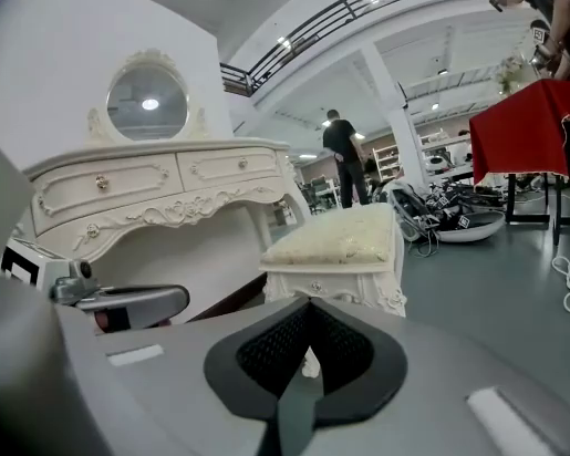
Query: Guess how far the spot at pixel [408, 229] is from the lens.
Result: roughly 0.891 m
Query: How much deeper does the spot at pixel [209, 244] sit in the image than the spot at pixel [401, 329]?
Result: roughly 0.799 m
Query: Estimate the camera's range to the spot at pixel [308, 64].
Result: roughly 1.955 m
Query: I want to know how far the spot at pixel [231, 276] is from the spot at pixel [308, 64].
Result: roughly 3.104 m
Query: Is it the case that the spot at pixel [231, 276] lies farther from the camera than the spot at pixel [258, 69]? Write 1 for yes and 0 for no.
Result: 0
